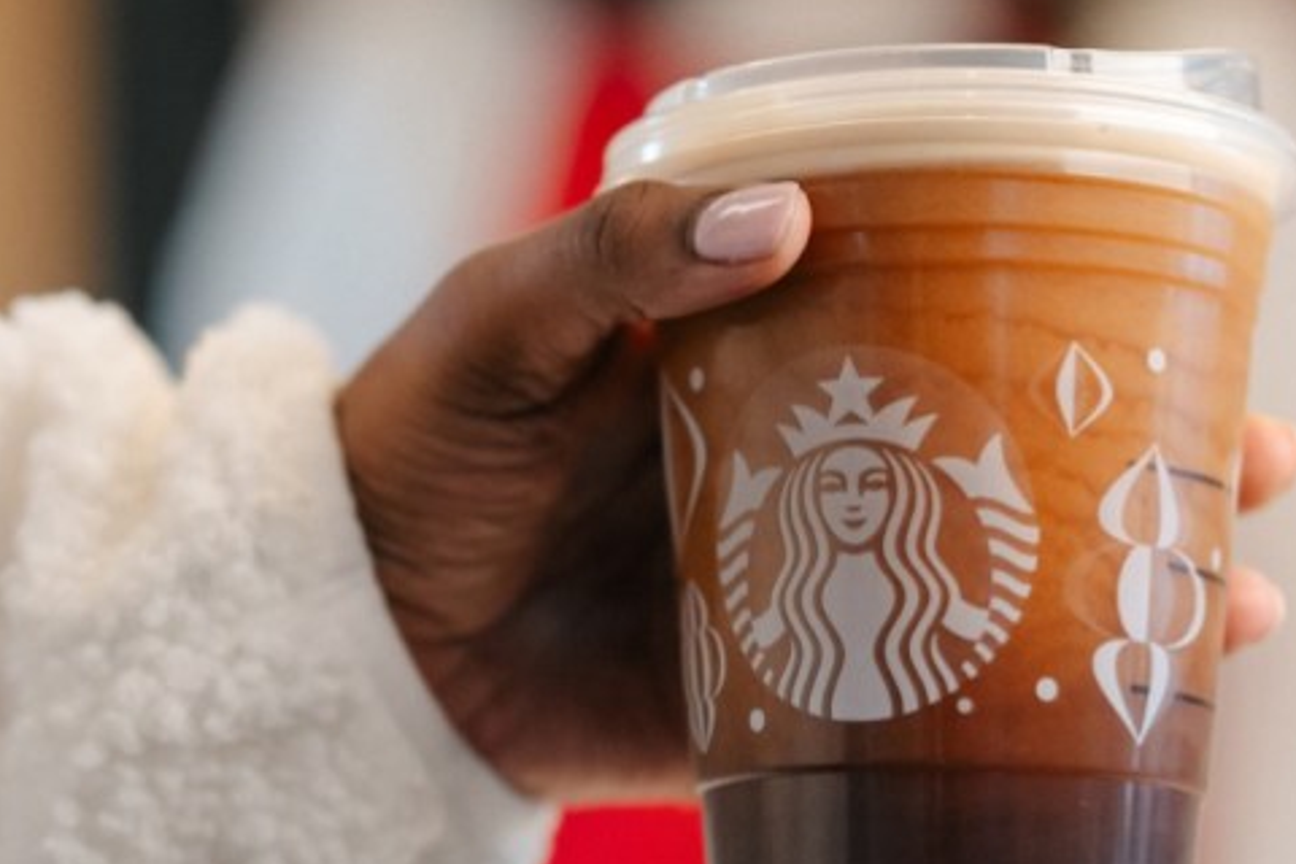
In three-dimensional space, how far apart are the clear plastic cup @ x=965, y=517 and the spot at pixel x=355, y=730? Use cm. Return JSON.
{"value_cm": 12.6}

In three-dimensional space, how far apart are the spot at pixel x=517, y=425 and the plastic lid @ x=967, y=120? Use cm. Return JSON.
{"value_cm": 10.6}

In three-dimensional space, how far apart are the spot at pixel x=1051, y=333 and the spot at pixel x=147, y=859? Use cm. Return JSON.
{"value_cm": 17.2}

For this image, determine the depth of the clear plastic cup. Use cm. Return JSON.
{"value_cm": 60.0}

